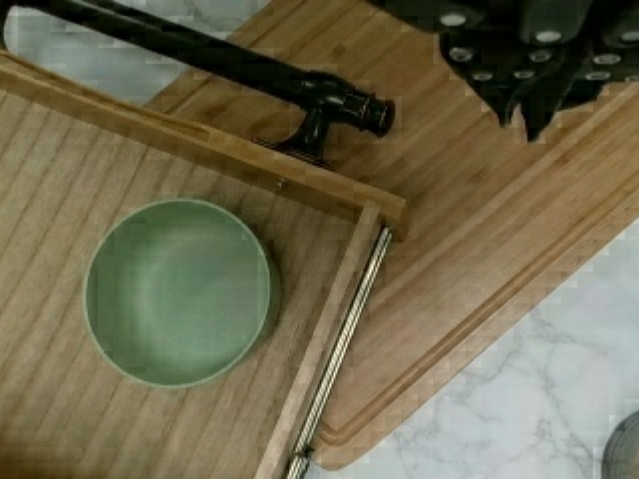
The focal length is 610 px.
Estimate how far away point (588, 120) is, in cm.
44.6
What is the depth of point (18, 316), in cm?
43.2
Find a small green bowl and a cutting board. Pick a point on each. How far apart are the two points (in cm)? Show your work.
Small green bowl: at (178, 290), depth ≈ 42.8 cm
Cutting board: at (528, 230), depth ≈ 43.6 cm
Offset across the image ≈ 24.7 cm
Depth offset = 43.6 − 42.8 = 0.8 cm
Total distance = √(offset across the image² + depth offset²) = √(24.7² + 0.8²) = 24.7 cm
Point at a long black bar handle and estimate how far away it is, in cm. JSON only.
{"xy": [218, 54], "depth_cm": 38.2}
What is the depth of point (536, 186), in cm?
44.0
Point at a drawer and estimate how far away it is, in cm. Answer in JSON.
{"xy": [30, 200], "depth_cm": 44.2}
